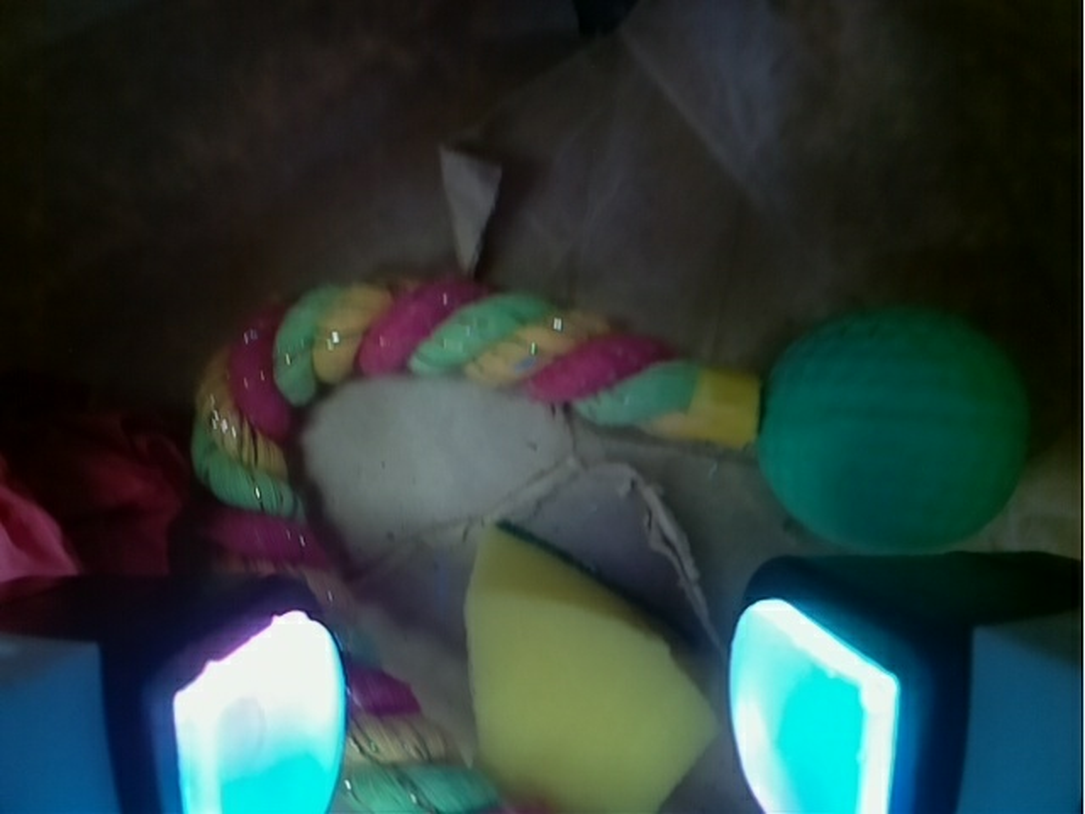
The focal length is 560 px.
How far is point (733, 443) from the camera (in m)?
0.09
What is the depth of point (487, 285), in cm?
10.6
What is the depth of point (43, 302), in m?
0.10
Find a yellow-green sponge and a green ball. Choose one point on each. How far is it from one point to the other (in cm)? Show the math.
Yellow-green sponge: at (594, 719), depth ≈ 8.5 cm
Green ball: at (894, 440), depth ≈ 7.4 cm
Gap in the image plane ≈ 5.9 cm
Depth gap = 8.5 - 7.4 = 1.1 cm
Distance = sqrt(gap in the image plane^2 + depth gap^2) = sqrt(5.9^2 + 1.1^2) = 6.0 cm
